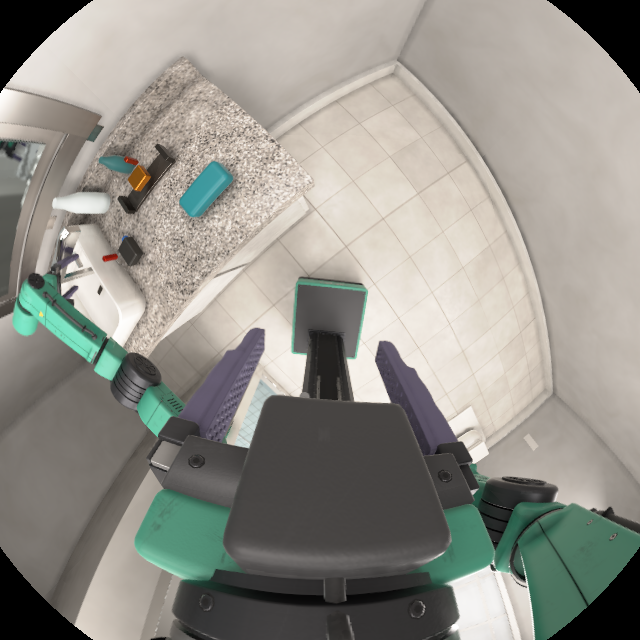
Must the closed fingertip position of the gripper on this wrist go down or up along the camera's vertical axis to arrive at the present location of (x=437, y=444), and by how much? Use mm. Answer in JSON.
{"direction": "down", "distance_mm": 29}

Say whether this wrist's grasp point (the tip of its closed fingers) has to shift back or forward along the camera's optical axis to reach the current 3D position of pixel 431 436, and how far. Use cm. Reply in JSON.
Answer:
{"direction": "back", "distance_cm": 9.0}

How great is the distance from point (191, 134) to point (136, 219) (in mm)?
318

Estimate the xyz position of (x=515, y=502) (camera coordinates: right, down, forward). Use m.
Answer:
(0.172, 0.161, 0.111)

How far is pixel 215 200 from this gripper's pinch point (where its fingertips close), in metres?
0.587

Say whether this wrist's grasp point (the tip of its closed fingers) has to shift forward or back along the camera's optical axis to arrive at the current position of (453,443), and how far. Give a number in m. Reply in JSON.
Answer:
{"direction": "back", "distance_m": 0.096}

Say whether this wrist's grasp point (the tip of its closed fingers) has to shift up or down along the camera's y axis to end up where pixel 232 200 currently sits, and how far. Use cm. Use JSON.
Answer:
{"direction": "up", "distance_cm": 33.8}

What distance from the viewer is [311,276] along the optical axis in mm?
1476

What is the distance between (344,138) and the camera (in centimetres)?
116.7

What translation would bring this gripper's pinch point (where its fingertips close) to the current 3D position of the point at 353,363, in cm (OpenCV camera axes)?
(24.2, 29.7, 151.5)

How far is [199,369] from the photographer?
5.674 ft

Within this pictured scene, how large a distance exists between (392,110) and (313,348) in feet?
5.261

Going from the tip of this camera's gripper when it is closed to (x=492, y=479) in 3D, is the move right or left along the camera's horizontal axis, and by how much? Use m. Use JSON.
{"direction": "right", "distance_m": 0.175}

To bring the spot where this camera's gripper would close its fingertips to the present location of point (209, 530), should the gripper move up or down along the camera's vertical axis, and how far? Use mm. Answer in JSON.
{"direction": "down", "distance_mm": 25}

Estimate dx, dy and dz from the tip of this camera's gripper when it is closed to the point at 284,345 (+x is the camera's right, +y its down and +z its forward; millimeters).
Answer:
(-250, 161, 1472)

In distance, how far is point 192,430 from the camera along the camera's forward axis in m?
0.066

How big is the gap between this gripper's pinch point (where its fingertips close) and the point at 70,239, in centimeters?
65.3

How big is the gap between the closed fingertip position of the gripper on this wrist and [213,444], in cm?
11.8

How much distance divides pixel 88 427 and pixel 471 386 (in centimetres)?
338.1

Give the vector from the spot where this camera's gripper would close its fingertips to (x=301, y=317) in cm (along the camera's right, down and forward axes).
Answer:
(-10.4, -3.2, 114.5)
